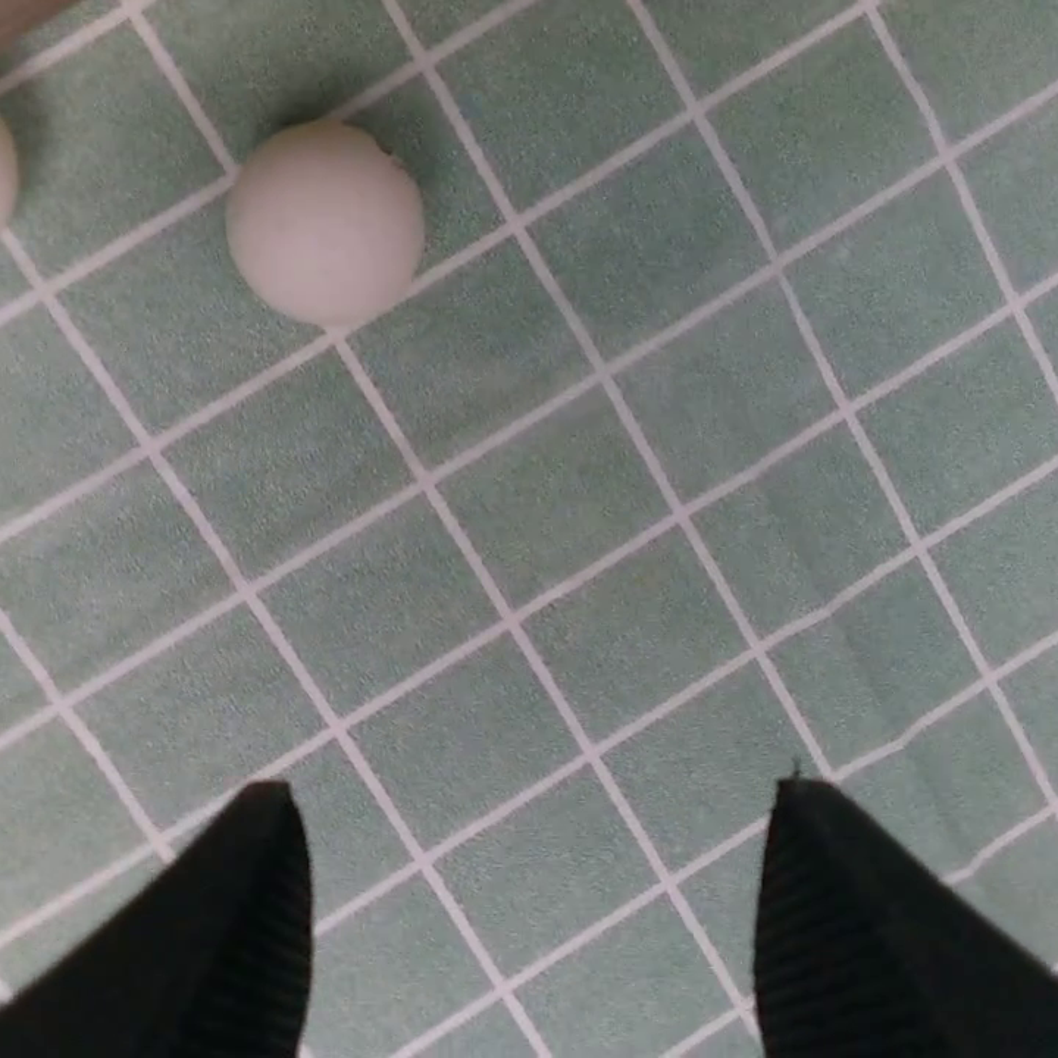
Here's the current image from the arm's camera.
1. How wide do my fingers need to spread to hold the straddled table tennis ball at pixel [325, 222]? In inches, please. Digits only.
1.6
2. How far is the straddled table tennis ball at pixel [325, 222] from me, looking through this camera? In inches, please. Digits only.
10.2
